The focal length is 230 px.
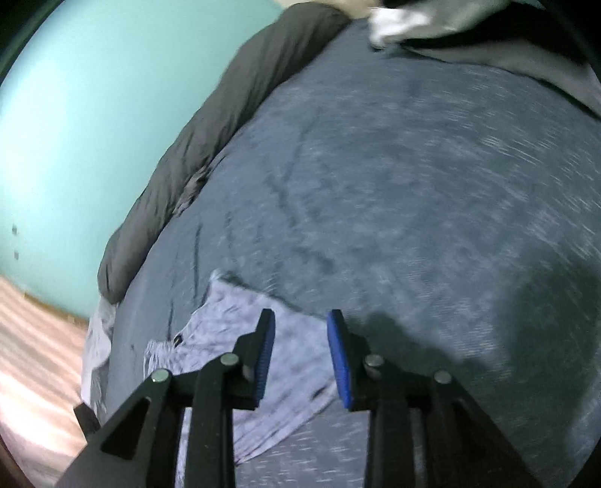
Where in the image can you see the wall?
(94, 131)

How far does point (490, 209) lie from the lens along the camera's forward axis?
0.104 m

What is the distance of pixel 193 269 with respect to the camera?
40.5 cm

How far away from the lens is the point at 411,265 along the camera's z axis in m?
0.135

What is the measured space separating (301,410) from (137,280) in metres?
1.031

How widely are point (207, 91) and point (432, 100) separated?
1.013 metres

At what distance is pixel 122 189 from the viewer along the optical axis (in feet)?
3.038

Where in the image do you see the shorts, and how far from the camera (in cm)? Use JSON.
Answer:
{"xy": [213, 328], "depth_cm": 26.0}

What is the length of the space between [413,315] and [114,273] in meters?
1.302

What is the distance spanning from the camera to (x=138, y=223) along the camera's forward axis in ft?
2.707

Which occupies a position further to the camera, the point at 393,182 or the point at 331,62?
the point at 331,62

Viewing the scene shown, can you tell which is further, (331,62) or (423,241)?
(331,62)

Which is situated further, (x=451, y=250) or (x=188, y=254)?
(x=188, y=254)

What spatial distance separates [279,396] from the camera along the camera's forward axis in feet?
0.514

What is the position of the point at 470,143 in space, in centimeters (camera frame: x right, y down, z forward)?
(13.1, -8.8, 12.7)

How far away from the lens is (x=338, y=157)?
0.245 m

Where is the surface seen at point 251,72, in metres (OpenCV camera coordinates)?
(-0.163, -0.614, 0.573)

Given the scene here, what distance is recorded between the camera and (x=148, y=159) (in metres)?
0.891

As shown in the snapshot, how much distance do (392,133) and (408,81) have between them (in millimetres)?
112
